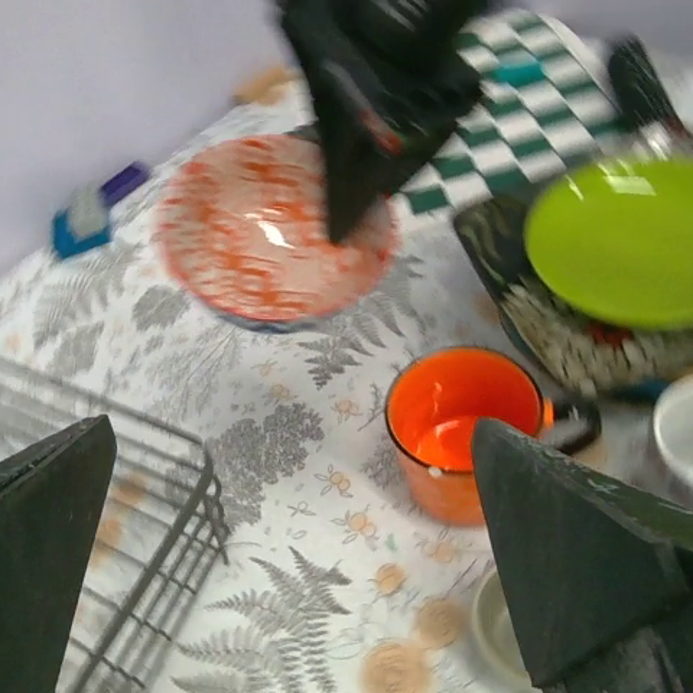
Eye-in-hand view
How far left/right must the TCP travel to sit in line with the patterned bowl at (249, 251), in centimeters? Laterally, the patterned bowl at (249, 251) lies away from the gripper tips by 2.3 centimeters to the left.
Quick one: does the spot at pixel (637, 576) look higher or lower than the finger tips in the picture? In the picture, the spot at pixel (637, 576) appears lower than the finger tips.
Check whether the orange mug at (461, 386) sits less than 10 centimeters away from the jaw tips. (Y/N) N
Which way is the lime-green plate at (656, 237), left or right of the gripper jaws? Relative to the gripper, the lime-green plate at (656, 237) is on the right.
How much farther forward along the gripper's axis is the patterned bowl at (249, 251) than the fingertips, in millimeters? The remaining forward travel before the fingers are even with the patterned bowl at (249, 251) is 175 millimeters.
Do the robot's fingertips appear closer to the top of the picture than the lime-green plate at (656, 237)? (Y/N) N.
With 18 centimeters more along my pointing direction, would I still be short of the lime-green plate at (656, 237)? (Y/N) Y
